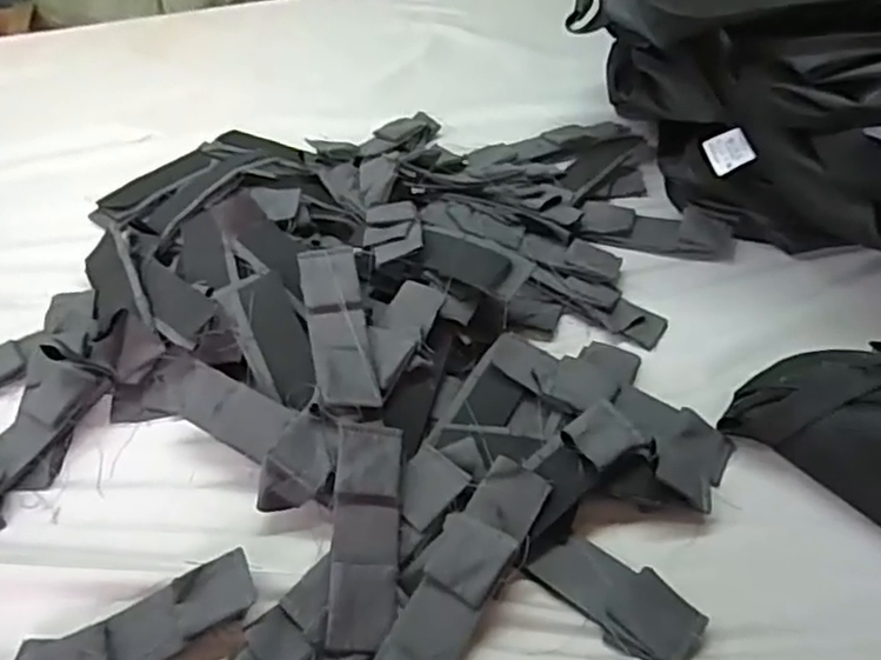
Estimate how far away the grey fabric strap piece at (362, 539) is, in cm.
50.1
